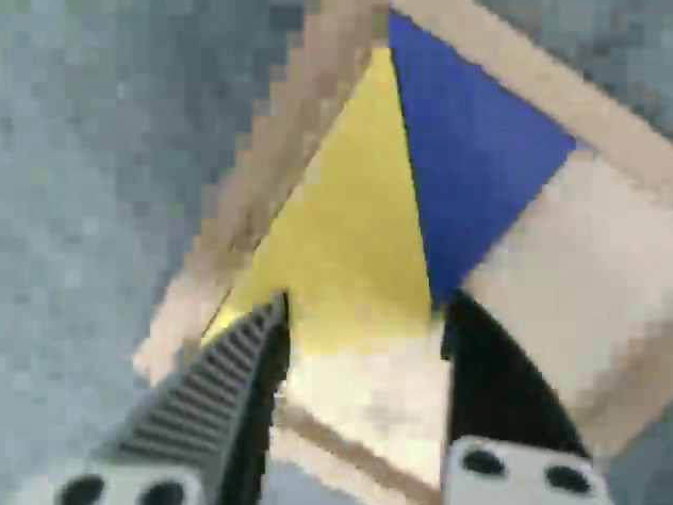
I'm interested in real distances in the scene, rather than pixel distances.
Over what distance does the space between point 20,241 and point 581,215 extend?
0.457ft

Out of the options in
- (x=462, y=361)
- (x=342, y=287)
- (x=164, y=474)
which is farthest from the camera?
(x=342, y=287)

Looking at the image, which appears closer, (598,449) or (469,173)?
(469,173)

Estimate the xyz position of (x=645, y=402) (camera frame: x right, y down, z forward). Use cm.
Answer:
(8.0, 3.9, 12.4)

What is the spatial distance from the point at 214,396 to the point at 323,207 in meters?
0.049

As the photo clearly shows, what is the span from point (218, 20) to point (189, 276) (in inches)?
2.35

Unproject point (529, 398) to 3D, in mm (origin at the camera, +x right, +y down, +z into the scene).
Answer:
(36, 27, 89)

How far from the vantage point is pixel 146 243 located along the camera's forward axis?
0.124 metres

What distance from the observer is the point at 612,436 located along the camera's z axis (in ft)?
0.420

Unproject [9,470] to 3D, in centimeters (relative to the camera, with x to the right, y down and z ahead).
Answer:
(-10.9, 7.3, 15.9)

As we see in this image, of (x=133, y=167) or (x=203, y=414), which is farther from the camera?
(x=133, y=167)

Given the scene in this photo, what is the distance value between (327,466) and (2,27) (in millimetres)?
133

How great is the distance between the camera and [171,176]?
117mm

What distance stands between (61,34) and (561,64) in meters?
0.106

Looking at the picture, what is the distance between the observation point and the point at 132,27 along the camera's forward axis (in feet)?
0.341

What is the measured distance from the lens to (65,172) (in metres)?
0.118

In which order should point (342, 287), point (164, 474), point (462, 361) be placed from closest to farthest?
point (164, 474), point (462, 361), point (342, 287)

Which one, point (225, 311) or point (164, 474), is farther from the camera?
point (225, 311)

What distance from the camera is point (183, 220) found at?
0.121m

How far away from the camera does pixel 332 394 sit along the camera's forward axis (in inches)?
5.26

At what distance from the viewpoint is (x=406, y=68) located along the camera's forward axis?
0.327 feet

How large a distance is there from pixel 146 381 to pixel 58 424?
0.114ft

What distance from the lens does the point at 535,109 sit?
101mm
